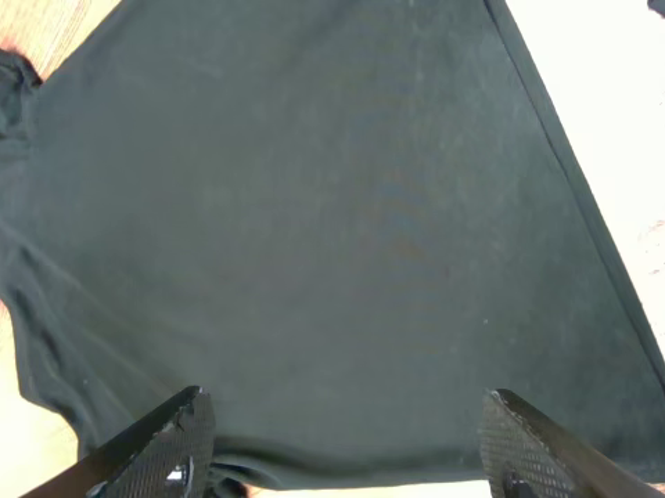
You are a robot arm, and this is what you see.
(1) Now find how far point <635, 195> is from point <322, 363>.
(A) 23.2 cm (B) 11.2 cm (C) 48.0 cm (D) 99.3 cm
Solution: (A) 23.2 cm
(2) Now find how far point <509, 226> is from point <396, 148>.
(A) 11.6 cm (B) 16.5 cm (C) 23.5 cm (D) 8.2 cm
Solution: (D) 8.2 cm
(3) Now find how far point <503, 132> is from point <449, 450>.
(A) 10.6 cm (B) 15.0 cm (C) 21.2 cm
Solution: (C) 21.2 cm
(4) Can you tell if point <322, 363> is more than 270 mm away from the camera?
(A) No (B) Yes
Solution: (B) Yes
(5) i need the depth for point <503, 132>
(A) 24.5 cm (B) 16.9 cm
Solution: (A) 24.5 cm
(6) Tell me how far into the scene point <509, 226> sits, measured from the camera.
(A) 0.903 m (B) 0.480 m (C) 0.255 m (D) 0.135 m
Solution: (C) 0.255 m
